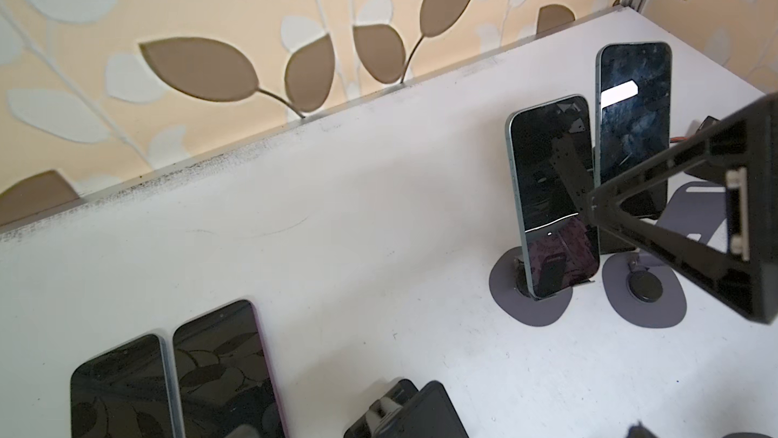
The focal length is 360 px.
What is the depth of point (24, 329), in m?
0.336
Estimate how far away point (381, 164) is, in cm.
45.9
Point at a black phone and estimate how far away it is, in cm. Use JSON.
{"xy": [226, 391], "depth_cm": 30.7}
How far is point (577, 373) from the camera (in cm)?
33.2
